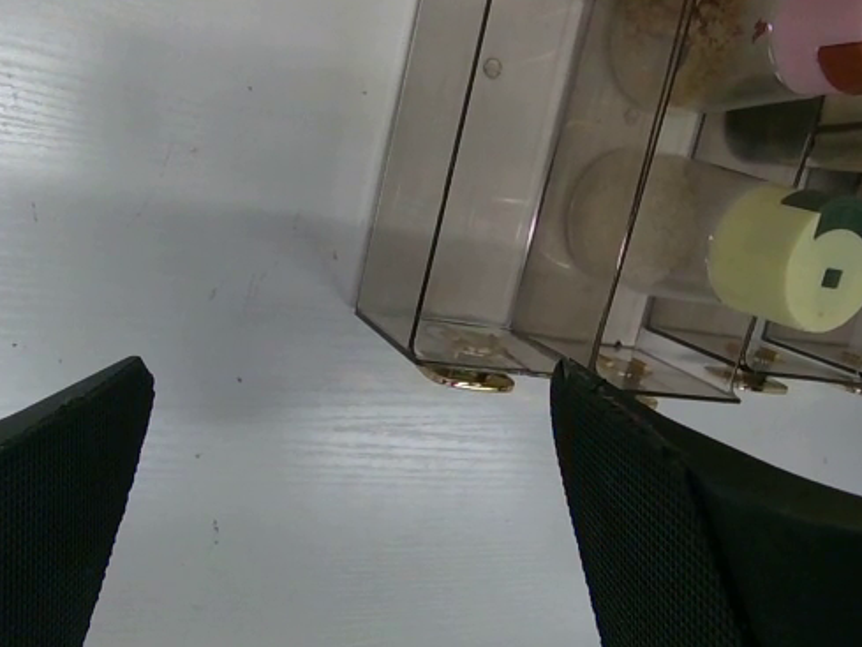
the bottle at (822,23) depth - 0.22 metres
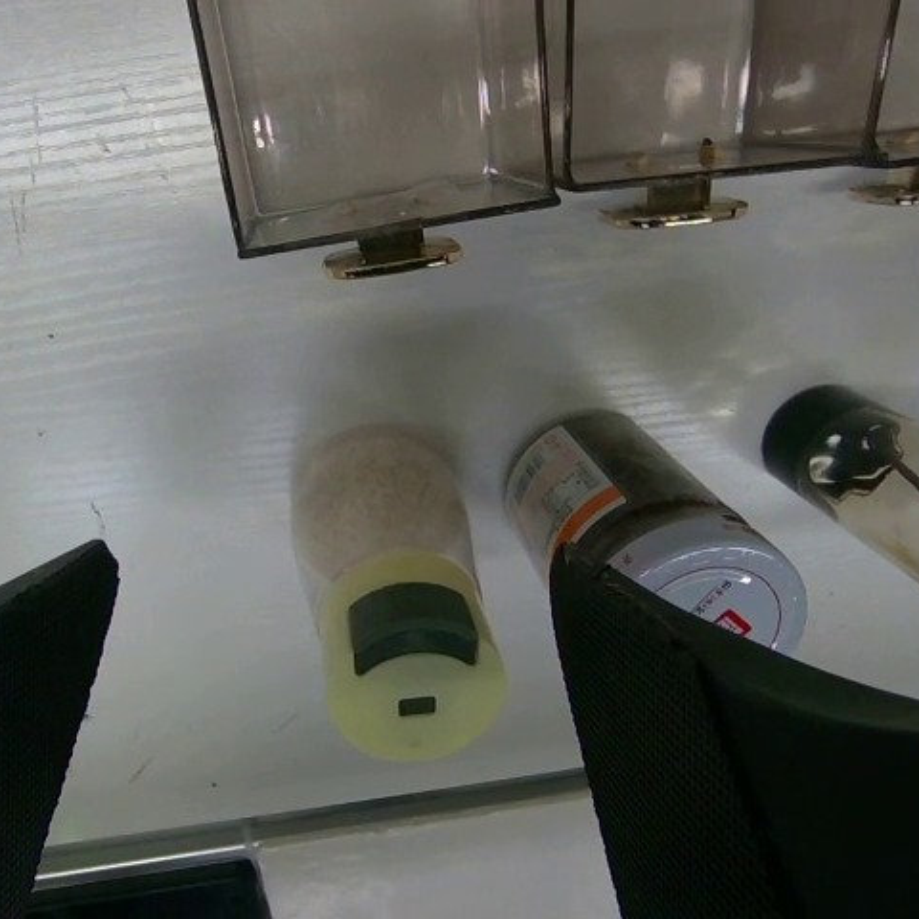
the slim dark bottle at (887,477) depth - 0.24 metres
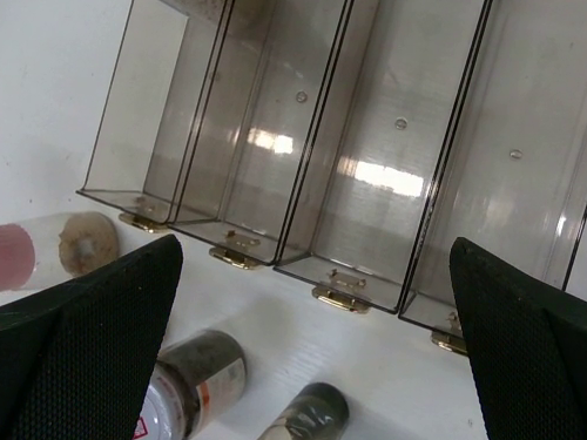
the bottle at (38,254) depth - 0.33 metres
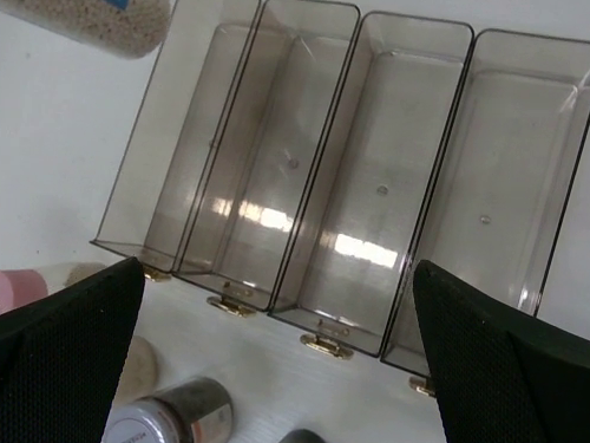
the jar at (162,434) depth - 0.29 metres
